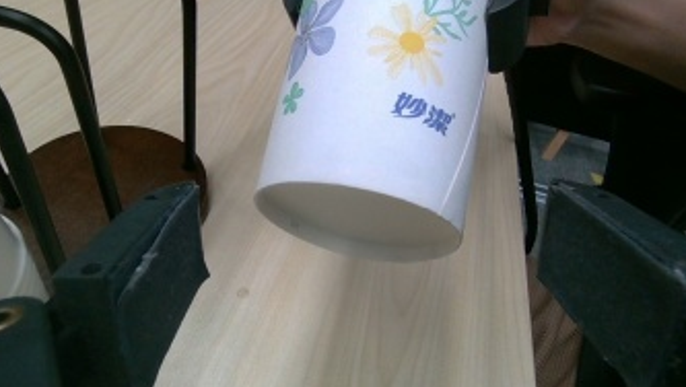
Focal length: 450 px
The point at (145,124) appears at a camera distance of 30 cm.
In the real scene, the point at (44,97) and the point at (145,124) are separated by 8 cm, point to point.
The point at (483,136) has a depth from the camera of 37 cm.
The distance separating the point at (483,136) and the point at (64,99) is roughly 32 cm.
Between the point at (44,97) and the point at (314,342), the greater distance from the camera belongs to the point at (44,97).
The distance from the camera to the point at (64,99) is 31 cm.
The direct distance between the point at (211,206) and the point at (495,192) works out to 20 cm.
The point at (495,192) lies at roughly 32 cm from the camera.
